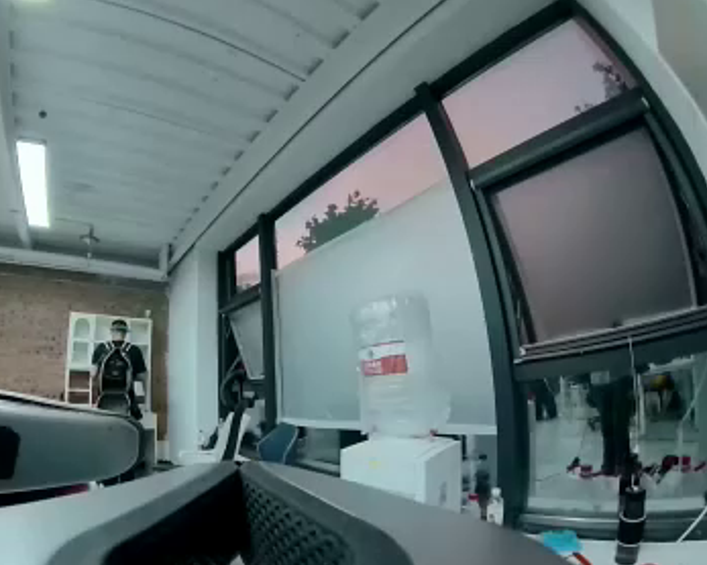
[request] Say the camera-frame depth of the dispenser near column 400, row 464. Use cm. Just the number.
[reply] 81
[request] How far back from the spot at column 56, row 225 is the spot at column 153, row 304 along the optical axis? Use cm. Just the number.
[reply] 108
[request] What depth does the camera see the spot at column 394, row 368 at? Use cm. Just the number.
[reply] 95
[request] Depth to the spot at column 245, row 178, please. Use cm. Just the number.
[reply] 230
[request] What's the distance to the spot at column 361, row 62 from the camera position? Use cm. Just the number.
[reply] 160
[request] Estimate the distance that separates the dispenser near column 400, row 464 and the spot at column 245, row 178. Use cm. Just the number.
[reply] 223
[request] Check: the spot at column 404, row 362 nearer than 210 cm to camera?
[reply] yes
